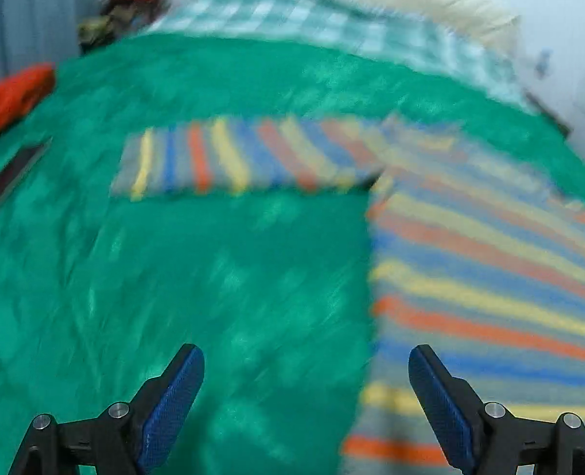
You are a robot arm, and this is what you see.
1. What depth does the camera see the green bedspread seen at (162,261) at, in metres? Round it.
0.18m
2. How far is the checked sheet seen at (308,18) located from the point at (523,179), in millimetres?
1209mm
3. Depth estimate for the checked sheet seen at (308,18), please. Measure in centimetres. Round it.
108cm
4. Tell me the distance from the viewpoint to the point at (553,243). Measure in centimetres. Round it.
23cm
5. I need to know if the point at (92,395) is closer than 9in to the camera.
yes
